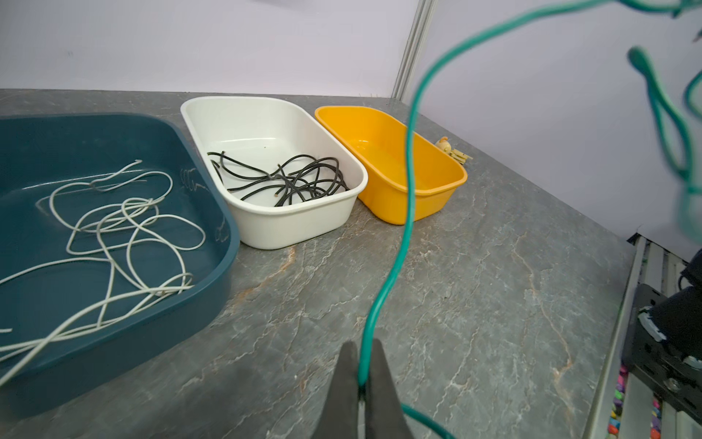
- What's nearer the camera in this picture, the spot at <626, 138> or the spot at <91, 163>?
(1) the spot at <626, 138> (2) the spot at <91, 163>
- 2
- Can you tell me whether the spot at <370, 364> or the spot at <213, 301> is closer to the camera?
(1) the spot at <370, 364> (2) the spot at <213, 301>
- 1
- If you measured from the camera, would the spot at <399, 357> or the spot at <451, 326> be closer?
(1) the spot at <399, 357> (2) the spot at <451, 326>
- 1
- what is distance of the spot at <478, 424> to the camera
(1) 32.3 cm (2) 19.4 cm (3) 11.6 cm
- 2
